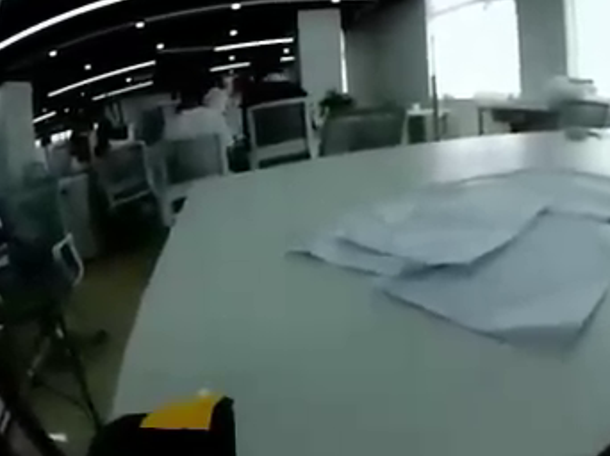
[request] Tell me the distance between the camera and the point at <443, 57>. [m]
[reply] 4.15 m
[request] Tell me how far into the scene the point at <154, 276> sits, measured from the camera. [m]
[reply] 0.49 m
[request] Which has more distance from the camera: the point at <259, 248> or the point at <140, 184>?
[reply] the point at <140, 184>
[request] Depth check: which is nearer the camera, the point at <311, 86> or the point at <478, 11>?
[reply] the point at <478, 11>
[request] Would you say the point at <131, 273> sits under 4 m away from the camera? Write 1 for yes and 0 for no.
[reply] 1
[request] what's the real distance the point at <311, 86> to the point at <259, 248>
[m]
[reply] 5.74 m
[request] Can you measure the point at <478, 11> to the point at <154, 276> in m?
[reply] 4.23 m
